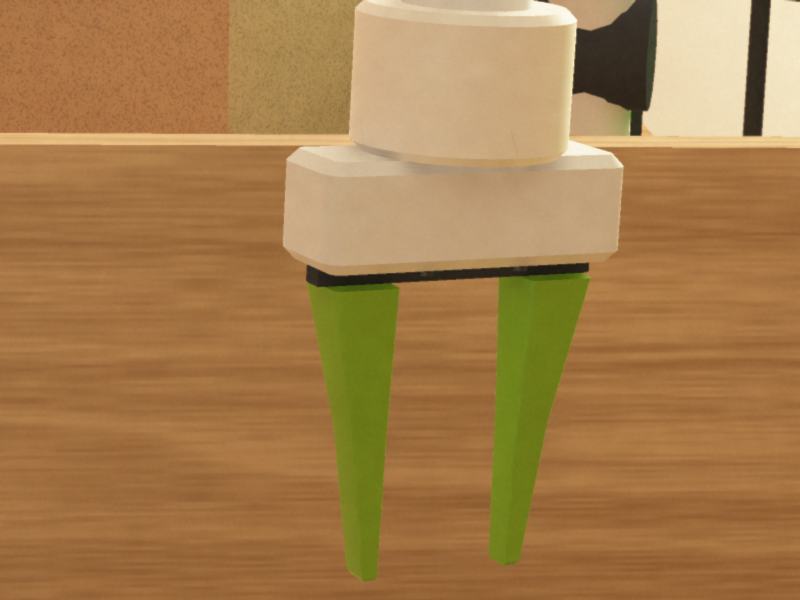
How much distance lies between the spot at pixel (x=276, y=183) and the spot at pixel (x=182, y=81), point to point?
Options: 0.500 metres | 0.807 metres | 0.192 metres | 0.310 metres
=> 0.310 metres
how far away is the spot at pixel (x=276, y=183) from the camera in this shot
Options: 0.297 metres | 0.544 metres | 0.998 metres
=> 0.998 metres
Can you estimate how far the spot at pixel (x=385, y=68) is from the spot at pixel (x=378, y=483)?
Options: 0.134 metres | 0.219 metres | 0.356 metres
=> 0.134 metres
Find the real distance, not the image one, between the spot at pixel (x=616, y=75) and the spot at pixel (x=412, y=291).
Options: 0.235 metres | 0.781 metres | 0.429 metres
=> 0.235 metres
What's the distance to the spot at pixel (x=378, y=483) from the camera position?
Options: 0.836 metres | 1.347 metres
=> 0.836 metres
